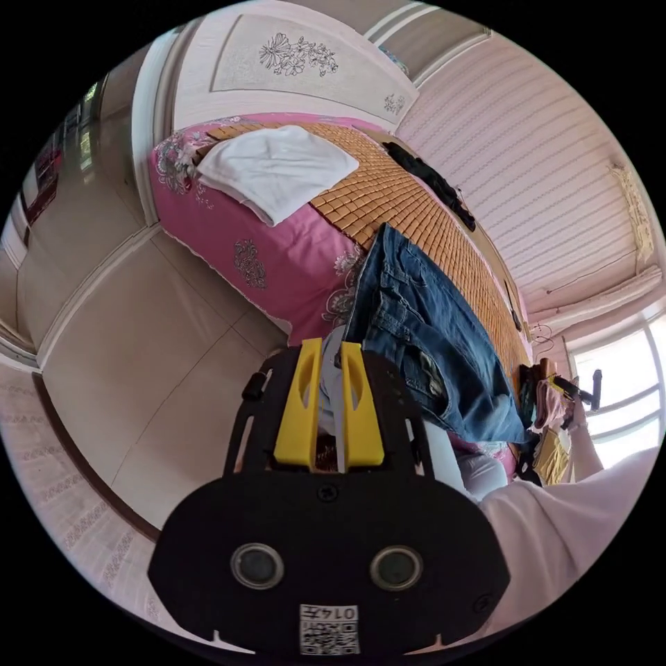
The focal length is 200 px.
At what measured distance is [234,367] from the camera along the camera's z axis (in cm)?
63.5

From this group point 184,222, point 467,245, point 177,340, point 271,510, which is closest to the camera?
point 271,510

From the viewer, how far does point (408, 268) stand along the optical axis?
1.223 feet

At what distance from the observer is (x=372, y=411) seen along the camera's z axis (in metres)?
0.078

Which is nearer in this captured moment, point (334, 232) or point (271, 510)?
point (271, 510)

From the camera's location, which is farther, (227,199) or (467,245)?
(467,245)

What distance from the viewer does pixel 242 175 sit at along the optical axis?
24.1cm

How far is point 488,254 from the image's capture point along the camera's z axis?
3.531 feet

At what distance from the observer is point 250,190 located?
0.249 meters

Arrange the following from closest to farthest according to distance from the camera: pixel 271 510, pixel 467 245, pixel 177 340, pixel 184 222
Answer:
pixel 271 510
pixel 184 222
pixel 177 340
pixel 467 245

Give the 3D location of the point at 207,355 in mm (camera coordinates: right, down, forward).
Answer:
(-444, 51, 599)

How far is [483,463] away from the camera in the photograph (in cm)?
45.7

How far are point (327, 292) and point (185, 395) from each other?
22.96 inches

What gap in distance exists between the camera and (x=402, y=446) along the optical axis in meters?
0.064

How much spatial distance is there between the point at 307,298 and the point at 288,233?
0.131m

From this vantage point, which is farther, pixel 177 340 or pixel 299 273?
pixel 177 340

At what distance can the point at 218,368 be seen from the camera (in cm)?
60.8

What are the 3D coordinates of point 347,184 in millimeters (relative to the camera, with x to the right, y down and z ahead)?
(29, -397, 410)

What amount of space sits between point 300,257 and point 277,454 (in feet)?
1.054

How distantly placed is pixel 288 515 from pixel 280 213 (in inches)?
13.97

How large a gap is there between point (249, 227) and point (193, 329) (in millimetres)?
479

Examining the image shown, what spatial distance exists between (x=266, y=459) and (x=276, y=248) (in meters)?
0.342

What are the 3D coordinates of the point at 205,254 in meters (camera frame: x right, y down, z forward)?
(-0.376, -0.248, 0.460)
